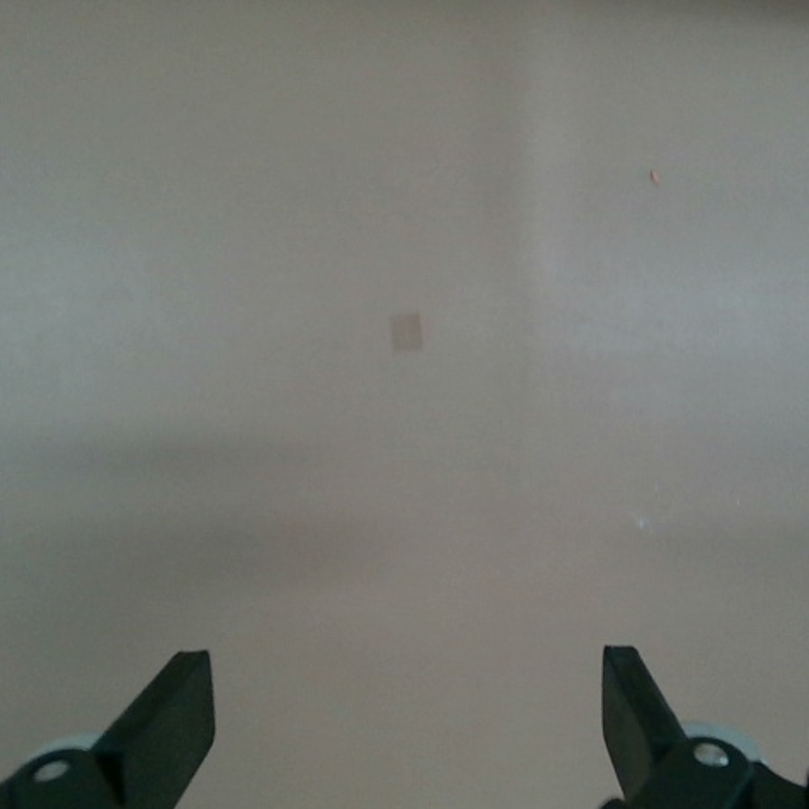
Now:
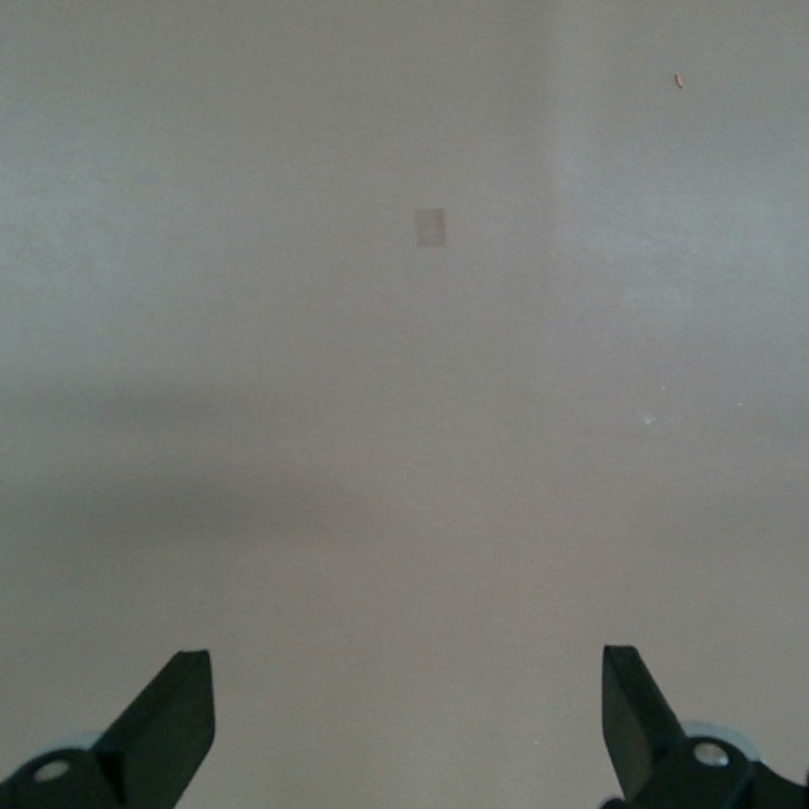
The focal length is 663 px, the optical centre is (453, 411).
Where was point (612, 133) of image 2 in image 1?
[589, 231]
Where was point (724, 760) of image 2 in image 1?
on the gripper
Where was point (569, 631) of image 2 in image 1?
[569, 750]
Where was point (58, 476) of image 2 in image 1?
[22, 599]
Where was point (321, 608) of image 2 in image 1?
[300, 733]
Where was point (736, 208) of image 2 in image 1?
[721, 301]
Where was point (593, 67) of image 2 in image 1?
[566, 167]
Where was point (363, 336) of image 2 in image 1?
[340, 444]
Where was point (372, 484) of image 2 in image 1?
[352, 598]
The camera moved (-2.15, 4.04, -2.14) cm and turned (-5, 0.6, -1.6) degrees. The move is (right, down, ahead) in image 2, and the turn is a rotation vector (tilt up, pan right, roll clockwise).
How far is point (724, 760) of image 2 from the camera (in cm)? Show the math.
Match in image 1: it moves with the camera, so can't triangulate
Estimated depth ~ 10.1 cm
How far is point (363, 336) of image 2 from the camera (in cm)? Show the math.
Match in image 1: (340, 444)
Lens distortion: small
Corrected for the turn = (340, 444) rotated by (5, -0.6, 1.6) degrees = (333, 383)
Parallax in y = 383 - 336 = 47 px
Pixels from centre = 383 - 411 = -28 px
Depth = (focal length * move down - pixels from centre * move ahead) / parallax = (663 * 4.04 - (-28) * (-2.14)) / 47 = (2678.52 - 59.92) / 47 = 2618.6 / 47 = 55.7 cm
